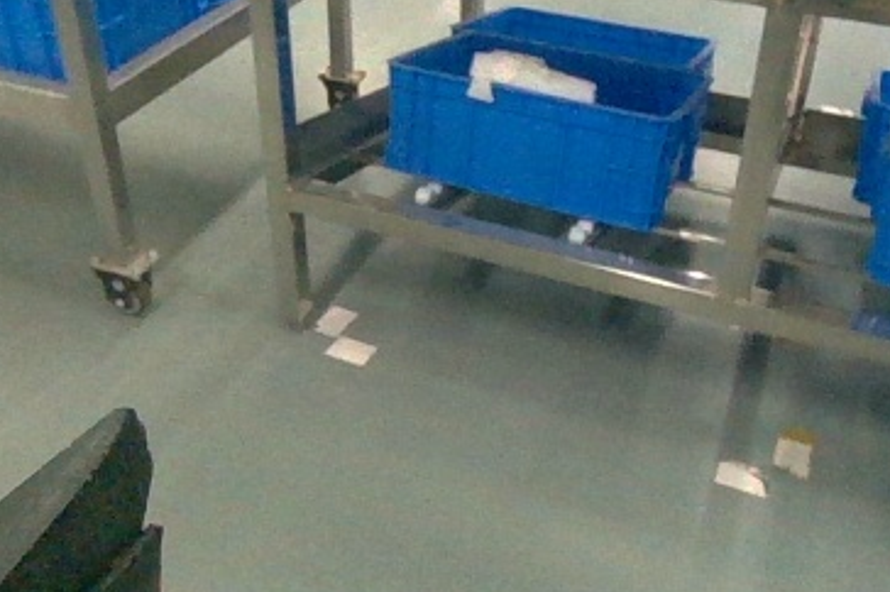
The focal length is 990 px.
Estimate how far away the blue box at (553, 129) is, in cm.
140.1
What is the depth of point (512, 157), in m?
1.388
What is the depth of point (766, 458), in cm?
135.5
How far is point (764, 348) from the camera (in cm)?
155.1
